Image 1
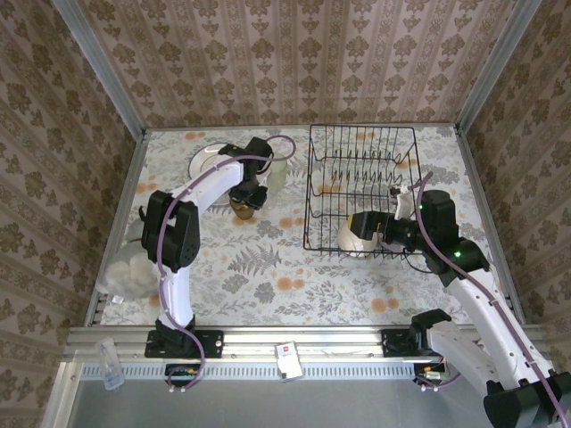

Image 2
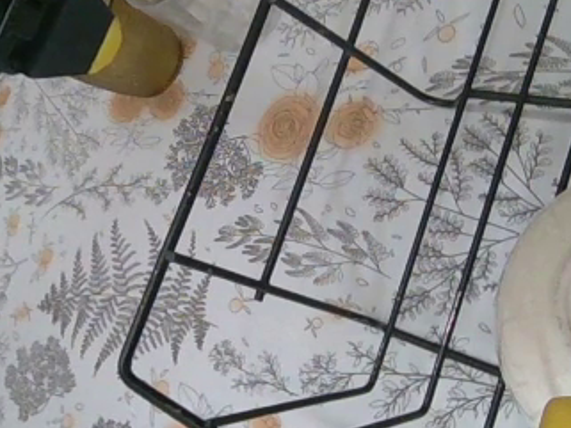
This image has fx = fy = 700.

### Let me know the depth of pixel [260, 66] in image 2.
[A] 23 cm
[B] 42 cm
[B] 42 cm

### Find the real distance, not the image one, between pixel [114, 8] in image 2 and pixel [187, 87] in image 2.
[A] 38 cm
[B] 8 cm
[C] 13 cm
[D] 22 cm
[B] 8 cm

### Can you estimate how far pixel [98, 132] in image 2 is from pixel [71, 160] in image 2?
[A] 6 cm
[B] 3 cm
[B] 3 cm

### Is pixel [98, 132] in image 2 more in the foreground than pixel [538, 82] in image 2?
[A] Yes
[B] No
[B] No

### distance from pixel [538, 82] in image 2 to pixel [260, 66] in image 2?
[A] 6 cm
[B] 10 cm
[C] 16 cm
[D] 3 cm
[C] 16 cm

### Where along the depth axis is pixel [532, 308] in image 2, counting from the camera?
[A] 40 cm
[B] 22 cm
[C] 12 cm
[B] 22 cm

